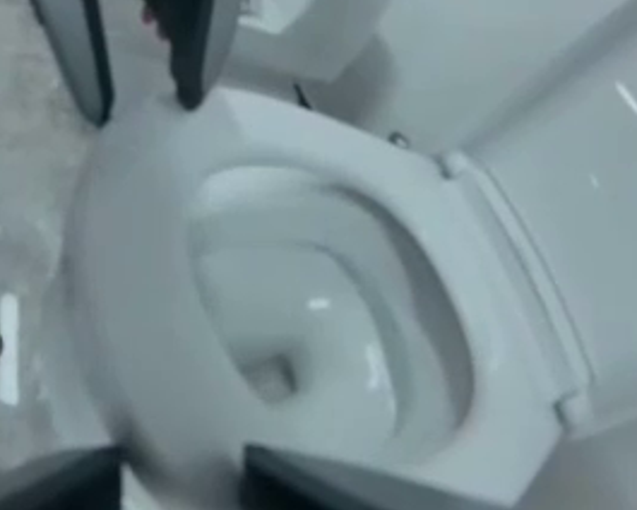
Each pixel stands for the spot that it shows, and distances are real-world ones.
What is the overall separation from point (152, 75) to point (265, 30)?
28.8cm

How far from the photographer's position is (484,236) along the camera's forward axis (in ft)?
1.583

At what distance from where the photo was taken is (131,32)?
627 mm

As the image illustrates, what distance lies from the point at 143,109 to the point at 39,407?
0.569 metres

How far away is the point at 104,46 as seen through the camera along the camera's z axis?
13.0cm

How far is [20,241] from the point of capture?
0.559m

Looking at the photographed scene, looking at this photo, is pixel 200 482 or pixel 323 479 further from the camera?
pixel 200 482

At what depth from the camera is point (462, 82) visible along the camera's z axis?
0.818 metres

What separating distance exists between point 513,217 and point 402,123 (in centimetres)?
53.7

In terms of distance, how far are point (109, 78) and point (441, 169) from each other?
0.469 m

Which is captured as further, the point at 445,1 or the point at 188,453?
the point at 445,1

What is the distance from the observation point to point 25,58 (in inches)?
31.57

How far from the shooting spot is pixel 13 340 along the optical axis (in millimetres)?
468

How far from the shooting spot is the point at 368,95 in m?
1.017

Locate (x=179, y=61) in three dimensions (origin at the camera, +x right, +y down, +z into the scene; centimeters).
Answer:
(-6.7, -10.4, 16.9)

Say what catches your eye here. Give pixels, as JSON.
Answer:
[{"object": "seat", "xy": [121, 270]}]

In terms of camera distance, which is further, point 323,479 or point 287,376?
point 287,376

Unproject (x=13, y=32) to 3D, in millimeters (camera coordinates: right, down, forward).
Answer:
(-968, -817, 833)
